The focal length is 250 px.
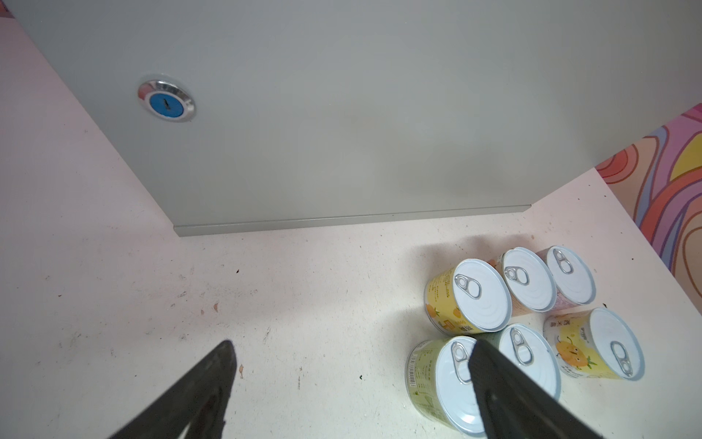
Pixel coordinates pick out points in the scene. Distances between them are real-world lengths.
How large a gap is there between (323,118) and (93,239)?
0.885ft

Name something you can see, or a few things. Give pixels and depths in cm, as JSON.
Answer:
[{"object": "green-label can", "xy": [444, 383], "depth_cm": 22.2}]

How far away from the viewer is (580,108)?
0.227 meters

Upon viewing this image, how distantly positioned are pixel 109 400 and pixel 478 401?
286mm

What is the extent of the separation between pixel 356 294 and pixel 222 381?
0.221 m

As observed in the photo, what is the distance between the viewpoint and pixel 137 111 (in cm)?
14.2

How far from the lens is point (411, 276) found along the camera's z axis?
32.9cm

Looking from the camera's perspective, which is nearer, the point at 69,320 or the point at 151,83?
the point at 151,83

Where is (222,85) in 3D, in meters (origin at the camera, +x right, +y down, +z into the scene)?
(-0.075, -0.070, 0.141)

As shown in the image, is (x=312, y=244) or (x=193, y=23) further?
(x=312, y=244)

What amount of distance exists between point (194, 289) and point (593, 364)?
18.12 inches

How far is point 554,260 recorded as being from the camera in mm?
329

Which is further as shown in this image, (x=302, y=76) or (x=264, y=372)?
(x=264, y=372)

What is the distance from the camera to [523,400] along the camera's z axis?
0.217ft

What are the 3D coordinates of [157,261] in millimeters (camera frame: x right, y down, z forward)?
(-205, 45, 257)

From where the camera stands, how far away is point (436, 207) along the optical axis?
355mm

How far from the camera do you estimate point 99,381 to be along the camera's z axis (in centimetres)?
20.8

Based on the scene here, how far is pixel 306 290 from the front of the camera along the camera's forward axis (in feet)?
0.932
